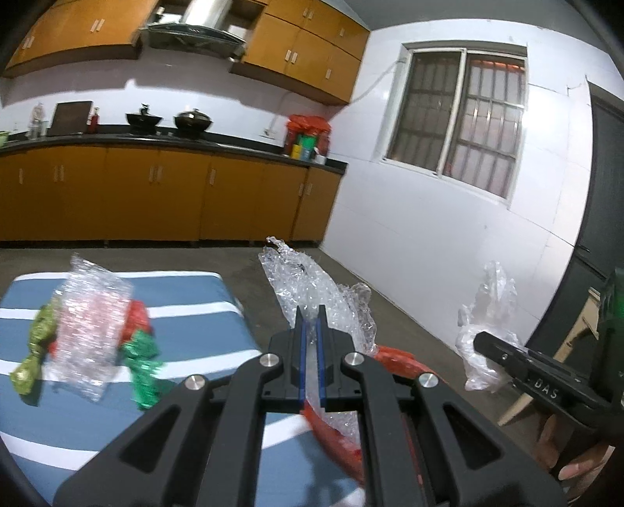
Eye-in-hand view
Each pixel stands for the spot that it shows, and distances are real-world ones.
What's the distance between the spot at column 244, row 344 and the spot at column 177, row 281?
Close to 21 cm.
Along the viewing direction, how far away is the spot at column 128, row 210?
It's 121 cm away.
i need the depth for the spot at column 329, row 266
The spot at column 329, row 266 sits about 202 cm away.
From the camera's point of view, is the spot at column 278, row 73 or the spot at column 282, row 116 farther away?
The spot at column 282, row 116 lies farther out.
